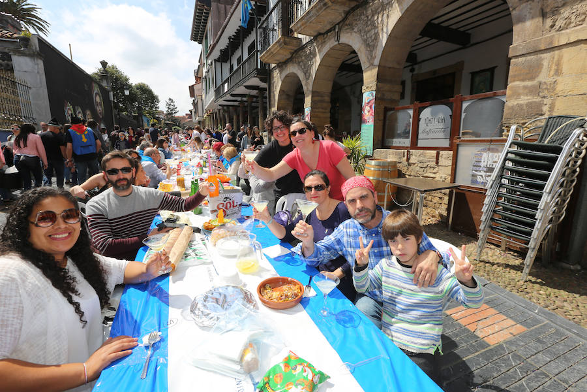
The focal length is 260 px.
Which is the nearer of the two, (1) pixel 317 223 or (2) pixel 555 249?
(1) pixel 317 223

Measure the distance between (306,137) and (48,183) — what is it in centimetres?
894

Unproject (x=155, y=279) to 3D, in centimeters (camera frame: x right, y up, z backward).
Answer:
(-95, -58, -178)

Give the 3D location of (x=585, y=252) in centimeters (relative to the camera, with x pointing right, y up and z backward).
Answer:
(405, -78, -358)

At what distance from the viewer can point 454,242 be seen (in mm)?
4754

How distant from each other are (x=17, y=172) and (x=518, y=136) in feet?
35.9

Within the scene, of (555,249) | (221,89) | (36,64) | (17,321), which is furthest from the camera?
(221,89)

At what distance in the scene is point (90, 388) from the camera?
1.13 m

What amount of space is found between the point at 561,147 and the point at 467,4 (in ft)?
17.3

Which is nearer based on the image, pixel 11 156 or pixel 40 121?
pixel 11 156

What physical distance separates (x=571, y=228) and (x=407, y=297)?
3.72 metres

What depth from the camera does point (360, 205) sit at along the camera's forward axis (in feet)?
6.25

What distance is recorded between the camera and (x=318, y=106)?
9.66 meters

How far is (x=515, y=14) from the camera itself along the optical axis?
12.5 ft

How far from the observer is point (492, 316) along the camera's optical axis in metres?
2.75

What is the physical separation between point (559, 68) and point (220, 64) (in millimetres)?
25779

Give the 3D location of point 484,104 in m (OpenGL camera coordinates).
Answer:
(3.57, 1.70, -4.81)

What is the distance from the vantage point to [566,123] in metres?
3.29

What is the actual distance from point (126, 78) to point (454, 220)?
144 feet

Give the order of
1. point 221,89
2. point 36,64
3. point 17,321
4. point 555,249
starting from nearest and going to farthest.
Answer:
point 17,321
point 555,249
point 36,64
point 221,89

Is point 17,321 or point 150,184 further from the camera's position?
point 150,184

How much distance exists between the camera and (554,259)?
3.77m

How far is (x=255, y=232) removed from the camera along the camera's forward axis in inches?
107
